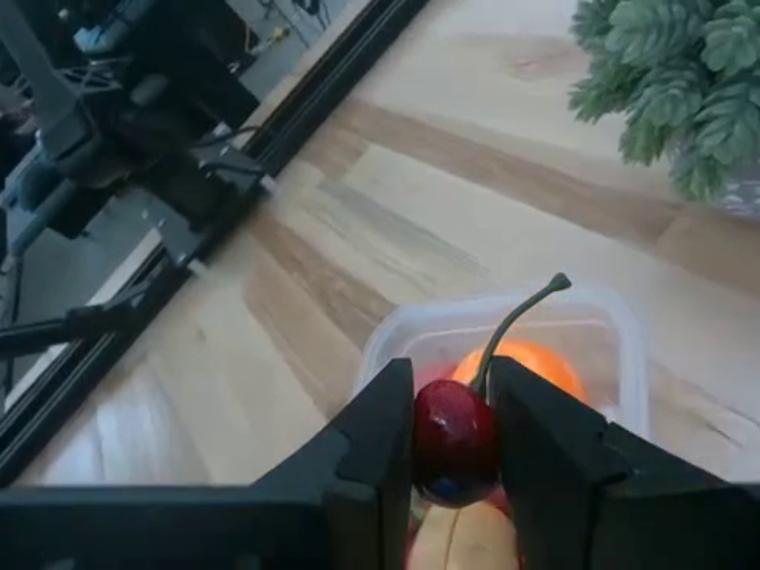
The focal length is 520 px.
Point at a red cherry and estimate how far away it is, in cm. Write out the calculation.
Pixel: (455, 475)
Edges: (455, 382), (455, 507)
Span in the image = 507 - 382 = 125 px
Physical span: about 2.3 cm
Depth = focal length * physical span / span in the image = 520 * 2.3 / 125 = 9.6 cm
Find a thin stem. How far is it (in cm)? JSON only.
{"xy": [539, 295], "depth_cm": 17.4}
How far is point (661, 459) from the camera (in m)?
0.063
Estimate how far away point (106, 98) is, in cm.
41.5
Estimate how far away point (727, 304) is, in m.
0.213
